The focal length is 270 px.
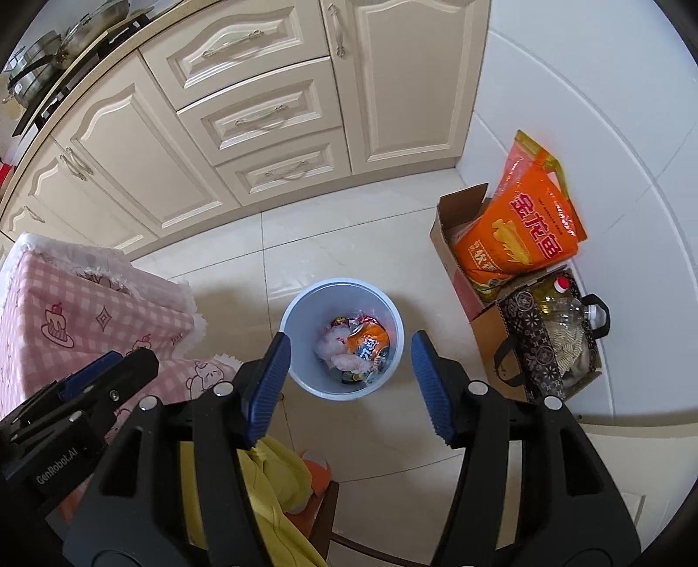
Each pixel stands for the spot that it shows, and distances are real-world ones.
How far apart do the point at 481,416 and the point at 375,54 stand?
0.70 meters

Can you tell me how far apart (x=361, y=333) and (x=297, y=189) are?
53.2 cm

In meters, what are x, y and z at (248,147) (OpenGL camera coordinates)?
(-0.292, 0.347, -0.674)

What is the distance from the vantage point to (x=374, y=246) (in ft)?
2.87

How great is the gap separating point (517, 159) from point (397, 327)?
18.55 inches

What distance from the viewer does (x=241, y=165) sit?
0.73 m

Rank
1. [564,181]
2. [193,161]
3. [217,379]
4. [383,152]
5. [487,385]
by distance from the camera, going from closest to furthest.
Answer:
[487,385] < [217,379] < [564,181] < [193,161] < [383,152]

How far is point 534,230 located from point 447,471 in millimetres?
685

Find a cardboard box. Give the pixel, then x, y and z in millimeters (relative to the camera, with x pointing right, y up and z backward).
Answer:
(453, 227), at (324, 130, -801)

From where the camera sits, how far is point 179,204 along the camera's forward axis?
0.79 meters

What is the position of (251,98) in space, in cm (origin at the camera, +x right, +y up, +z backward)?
(-24.4, 41.9, -53.3)

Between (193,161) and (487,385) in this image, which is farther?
(193,161)

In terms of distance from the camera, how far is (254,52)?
423mm

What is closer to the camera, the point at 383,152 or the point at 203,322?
the point at 203,322

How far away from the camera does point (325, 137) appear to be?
0.71 m

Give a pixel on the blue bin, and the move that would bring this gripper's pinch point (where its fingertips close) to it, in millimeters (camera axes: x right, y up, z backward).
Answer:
(305,312), offset (-104, -62, -467)

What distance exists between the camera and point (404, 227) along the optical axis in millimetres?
891

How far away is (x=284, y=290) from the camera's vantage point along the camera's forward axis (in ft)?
2.79

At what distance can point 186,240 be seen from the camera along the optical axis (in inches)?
38.77
